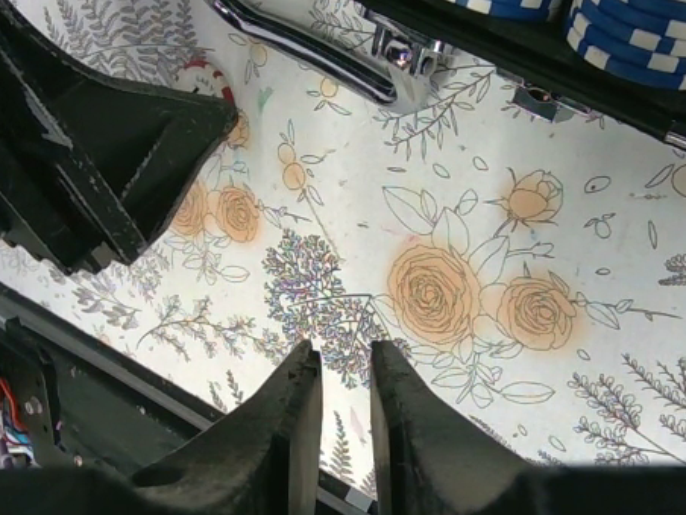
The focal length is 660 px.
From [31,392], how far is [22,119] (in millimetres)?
347

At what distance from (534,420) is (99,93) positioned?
0.627 ft

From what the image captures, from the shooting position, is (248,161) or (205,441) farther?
(248,161)

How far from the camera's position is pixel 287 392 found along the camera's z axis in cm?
10.7

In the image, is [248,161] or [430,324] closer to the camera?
[430,324]

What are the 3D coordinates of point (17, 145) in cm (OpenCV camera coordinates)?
(-10.3, -3.6, 20.9)

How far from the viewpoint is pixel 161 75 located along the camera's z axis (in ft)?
1.037

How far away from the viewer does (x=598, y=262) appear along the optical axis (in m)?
0.205

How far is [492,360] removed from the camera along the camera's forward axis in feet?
0.781

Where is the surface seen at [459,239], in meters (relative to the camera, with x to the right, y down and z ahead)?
(0.042, -0.006, 0.235)

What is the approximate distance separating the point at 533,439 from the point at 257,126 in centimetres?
16.9

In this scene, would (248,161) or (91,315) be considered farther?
(91,315)

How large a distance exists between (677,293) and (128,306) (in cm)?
30.0

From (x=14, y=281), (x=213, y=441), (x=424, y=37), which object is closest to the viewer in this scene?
(x=213, y=441)

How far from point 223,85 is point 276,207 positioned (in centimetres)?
5.9

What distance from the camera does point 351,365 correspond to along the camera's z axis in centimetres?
28.5

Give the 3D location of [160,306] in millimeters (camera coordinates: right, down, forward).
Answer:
(-102, 27, 367)

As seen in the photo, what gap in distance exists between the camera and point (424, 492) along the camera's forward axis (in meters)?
0.064

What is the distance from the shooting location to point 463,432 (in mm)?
90

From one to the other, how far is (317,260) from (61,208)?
0.342 ft

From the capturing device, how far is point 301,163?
27.3 centimetres

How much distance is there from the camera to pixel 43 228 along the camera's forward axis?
0.712ft

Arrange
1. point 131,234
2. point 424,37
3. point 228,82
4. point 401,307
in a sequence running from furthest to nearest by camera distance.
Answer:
1. point 228,82
2. point 401,307
3. point 131,234
4. point 424,37
